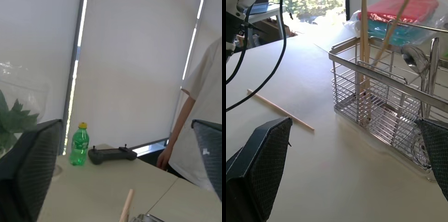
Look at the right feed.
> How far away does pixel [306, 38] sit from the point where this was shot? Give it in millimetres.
732
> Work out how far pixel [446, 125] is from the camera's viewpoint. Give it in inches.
3.2
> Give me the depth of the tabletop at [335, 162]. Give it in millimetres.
301
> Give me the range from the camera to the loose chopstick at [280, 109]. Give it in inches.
16.1
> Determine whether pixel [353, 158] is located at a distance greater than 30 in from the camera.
no
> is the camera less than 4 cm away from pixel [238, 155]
no
